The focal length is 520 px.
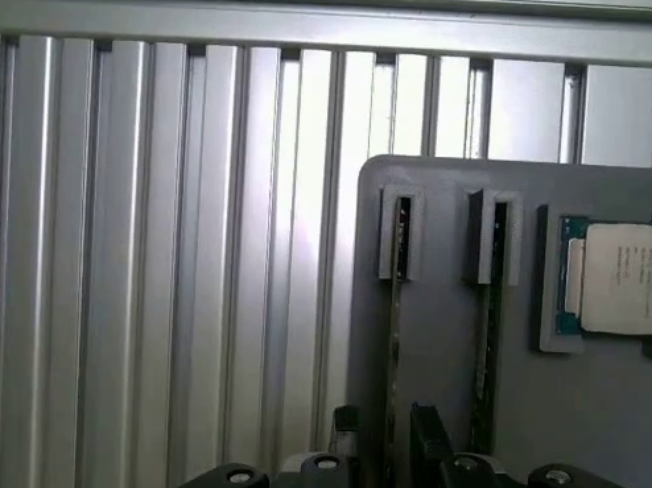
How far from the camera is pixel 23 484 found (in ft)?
0.731

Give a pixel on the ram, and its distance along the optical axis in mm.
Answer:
(395, 329), 195 mm

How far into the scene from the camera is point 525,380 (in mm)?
207

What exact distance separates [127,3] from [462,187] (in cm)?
16.2

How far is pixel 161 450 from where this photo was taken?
220 mm

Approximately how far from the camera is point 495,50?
0.218m

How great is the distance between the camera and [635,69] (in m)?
0.214

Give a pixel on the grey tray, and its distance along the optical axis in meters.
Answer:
(607, 435), 0.205 meters

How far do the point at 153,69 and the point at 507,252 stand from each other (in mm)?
164

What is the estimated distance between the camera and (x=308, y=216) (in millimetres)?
220

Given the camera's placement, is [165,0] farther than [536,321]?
Yes

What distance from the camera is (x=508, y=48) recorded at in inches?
8.56

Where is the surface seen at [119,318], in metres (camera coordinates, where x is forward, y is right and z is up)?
(0.223, -0.088, -0.032)

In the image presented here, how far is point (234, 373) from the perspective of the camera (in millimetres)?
220

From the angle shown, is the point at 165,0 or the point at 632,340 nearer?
the point at 632,340

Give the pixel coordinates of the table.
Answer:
[120,289]

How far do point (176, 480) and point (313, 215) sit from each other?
12.8 centimetres

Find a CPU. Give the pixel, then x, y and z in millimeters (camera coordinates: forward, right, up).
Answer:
(627, 277), at (192, 115, -13)

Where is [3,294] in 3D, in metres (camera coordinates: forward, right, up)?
(0.227, -0.140, -0.022)

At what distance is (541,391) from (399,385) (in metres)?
0.058
